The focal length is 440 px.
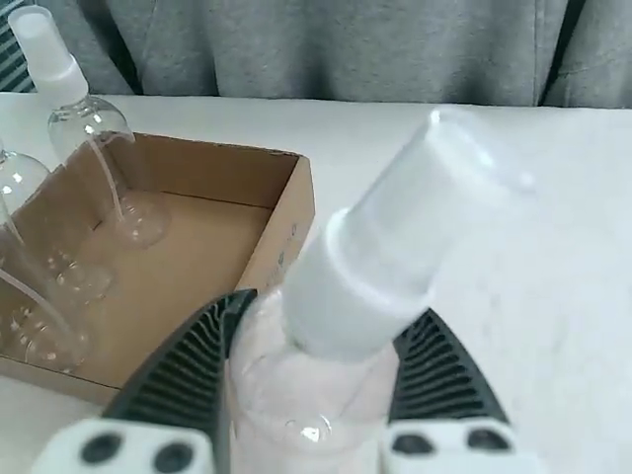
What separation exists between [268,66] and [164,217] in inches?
6.89

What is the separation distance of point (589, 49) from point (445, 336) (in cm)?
34.0

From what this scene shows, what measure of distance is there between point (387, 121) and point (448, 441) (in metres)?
0.34

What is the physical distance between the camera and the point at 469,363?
9.8cm

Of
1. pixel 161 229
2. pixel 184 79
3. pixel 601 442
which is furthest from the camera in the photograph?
pixel 184 79

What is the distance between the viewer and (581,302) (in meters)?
0.26

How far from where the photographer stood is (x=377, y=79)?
39.0 centimetres

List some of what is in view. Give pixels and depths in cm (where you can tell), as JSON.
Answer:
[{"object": "clear bottle", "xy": [297, 396]}, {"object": "box", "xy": [208, 248], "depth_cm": 31.1}]

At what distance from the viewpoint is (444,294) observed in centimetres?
26.5

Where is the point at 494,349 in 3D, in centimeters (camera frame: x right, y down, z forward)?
(9.1, 6.0, 24.0)

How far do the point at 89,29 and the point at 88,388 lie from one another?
13.75 inches

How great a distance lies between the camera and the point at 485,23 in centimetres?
34.2

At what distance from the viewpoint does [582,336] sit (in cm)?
24.1

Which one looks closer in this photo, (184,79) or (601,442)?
(601,442)

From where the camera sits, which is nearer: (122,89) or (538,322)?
(538,322)

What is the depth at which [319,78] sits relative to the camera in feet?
1.34

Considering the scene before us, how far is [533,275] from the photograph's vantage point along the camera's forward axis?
269 mm

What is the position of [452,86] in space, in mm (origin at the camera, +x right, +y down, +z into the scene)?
(110, -129, 382)
